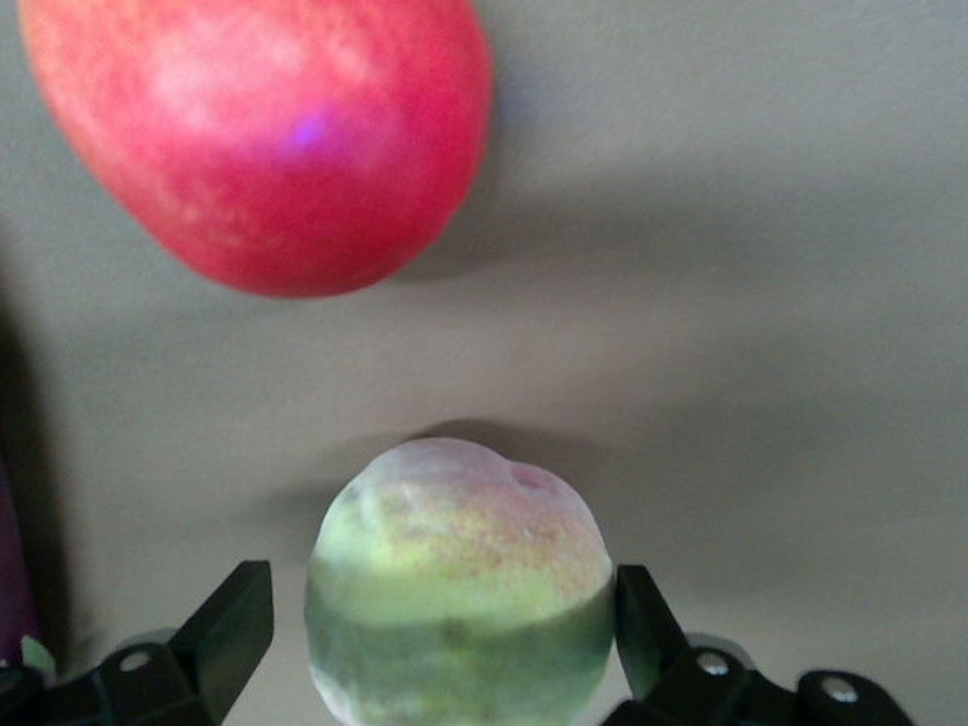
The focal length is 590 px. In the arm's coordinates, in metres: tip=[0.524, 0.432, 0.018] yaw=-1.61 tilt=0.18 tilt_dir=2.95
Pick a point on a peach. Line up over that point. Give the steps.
Peach: pixel (459, 573)
Where the gripper would land: (449, 578)
Gap right in the picture ≈ 0.005 m
Gap up in the picture ≈ 0.025 m
Picture right, in the arm's axes = (cos(yaw), sin(yaw)) = (cos(-1.61), sin(-1.61)) = (-0.039, -0.999)
Picture up, in the arm's axes = (-sin(yaw), cos(yaw)) = (0.999, -0.039)
Move = gap right × picture right + gap up × picture up = 0.005 × (-0.039, -0.999) + 0.025 × (0.999, -0.039) = (0.025, -0.006) m
Goal = tip + move = (0.524, 0.432) + (0.025, -0.006) = (0.549, 0.426) m
Distance to move = √(0.025² + (-0.006)²) = 0.026 m
Lined up before the move (within 0.02 m)? 0.026 ≥ 0.02, so no
